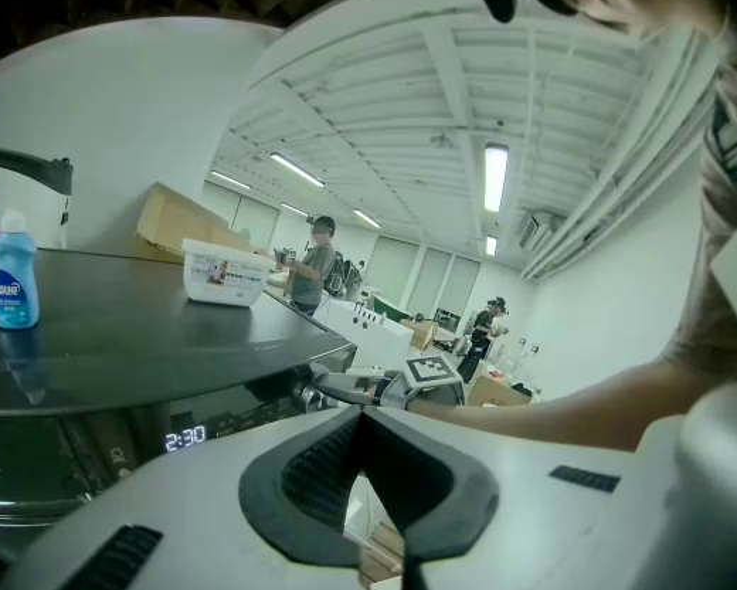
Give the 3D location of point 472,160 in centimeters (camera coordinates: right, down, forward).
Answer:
(105.1, -134.7, 186.1)

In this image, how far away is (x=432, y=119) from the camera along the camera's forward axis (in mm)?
1741

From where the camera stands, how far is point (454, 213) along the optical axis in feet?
12.442

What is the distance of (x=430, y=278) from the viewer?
4676mm

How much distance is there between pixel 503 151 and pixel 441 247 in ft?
11.069

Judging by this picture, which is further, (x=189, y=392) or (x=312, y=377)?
(x=312, y=377)

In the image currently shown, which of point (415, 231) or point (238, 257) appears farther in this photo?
point (415, 231)

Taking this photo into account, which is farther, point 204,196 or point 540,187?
point 204,196

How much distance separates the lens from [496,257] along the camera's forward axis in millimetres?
4417

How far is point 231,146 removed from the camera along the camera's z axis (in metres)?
3.303

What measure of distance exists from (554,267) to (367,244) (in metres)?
3.888

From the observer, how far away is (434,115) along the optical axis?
66.22 inches

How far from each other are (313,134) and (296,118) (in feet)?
1.073

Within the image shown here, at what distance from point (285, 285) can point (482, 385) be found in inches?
185.95

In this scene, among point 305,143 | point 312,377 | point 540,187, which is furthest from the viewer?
point 305,143

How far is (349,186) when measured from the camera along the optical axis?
13.811 feet

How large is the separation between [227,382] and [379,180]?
400.3 centimetres

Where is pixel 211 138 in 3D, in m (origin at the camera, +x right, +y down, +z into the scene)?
(-1.100, -1.146, 1.122)

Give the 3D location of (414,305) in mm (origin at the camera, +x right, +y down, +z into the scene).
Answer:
(1031, 234, 4732)

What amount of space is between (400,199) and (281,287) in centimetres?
356.5

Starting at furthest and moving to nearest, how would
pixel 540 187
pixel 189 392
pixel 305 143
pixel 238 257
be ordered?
pixel 305 143, pixel 540 187, pixel 238 257, pixel 189 392

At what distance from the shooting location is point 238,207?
4693 millimetres

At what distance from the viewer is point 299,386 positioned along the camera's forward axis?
264mm
